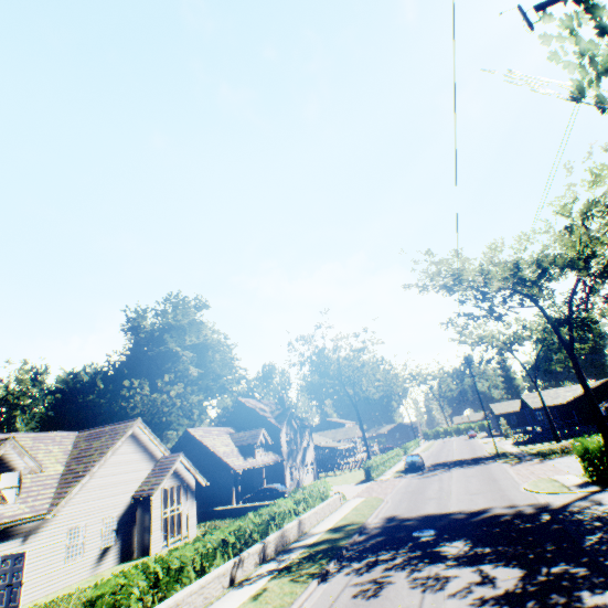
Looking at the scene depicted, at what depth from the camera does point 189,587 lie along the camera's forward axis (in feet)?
38.8

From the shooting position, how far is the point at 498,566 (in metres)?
11.5

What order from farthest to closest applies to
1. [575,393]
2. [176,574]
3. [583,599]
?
[575,393]
[176,574]
[583,599]

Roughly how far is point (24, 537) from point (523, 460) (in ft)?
123

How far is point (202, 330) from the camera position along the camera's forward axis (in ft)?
258

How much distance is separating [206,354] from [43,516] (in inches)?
2251

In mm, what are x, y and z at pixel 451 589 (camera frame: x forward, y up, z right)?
(10462, -8410, 4355)

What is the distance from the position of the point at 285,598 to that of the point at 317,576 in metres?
1.84

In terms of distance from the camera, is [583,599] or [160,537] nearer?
[583,599]

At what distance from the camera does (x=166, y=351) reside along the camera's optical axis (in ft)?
204

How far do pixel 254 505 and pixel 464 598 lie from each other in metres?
22.4

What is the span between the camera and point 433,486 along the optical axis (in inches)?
1111

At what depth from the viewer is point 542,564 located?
11090mm

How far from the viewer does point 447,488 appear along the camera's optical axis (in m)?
26.3

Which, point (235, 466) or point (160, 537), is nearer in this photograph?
point (160, 537)

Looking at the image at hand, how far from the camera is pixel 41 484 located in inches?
739

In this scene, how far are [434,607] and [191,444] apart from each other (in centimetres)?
2989

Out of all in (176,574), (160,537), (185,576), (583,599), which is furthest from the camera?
(160,537)

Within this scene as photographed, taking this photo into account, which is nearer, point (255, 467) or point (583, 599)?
point (583, 599)

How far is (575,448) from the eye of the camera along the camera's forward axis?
2149cm

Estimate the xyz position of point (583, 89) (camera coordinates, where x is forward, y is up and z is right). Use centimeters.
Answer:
(325, 200, 261)

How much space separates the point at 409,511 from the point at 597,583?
41.9ft

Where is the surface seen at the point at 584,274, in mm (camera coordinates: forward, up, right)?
(19594, 1675, 15665)
